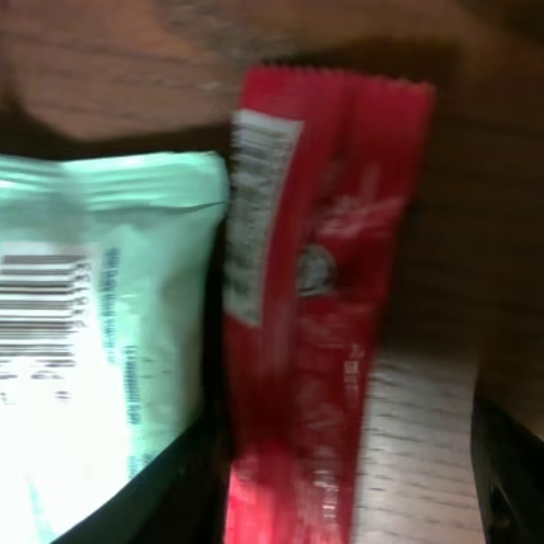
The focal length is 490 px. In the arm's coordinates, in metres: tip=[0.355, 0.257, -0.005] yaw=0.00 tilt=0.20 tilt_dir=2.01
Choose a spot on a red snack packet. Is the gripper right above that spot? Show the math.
Red snack packet: pixel (331, 126)
Where the gripper would land: (337, 449)
Gap right in the image ≈ 0.000 m
Gap up in the image ≈ 0.060 m
Image right, in the arm's axes = (cos(yaw), sin(yaw)) = (cos(0.00), sin(0.00)) = (1.000, 0.000)
Image up, in the arm's axes = (-sin(yaw), cos(yaw)) = (0.000, 1.000)
Move = gap right × image right + gap up × image up = 0.000 × (1.000, 0.000) + 0.060 × (0.000, 1.000) = (0.000, 0.060) m
Goal = tip + move = (0.355, 0.257) + (0.000, 0.060) = (0.355, 0.317) m
Length of the move = √(0.000² + 0.060²) = 0.060 m
Lined up (within 0.02 m)? 0.060 ≥ 0.02, so no
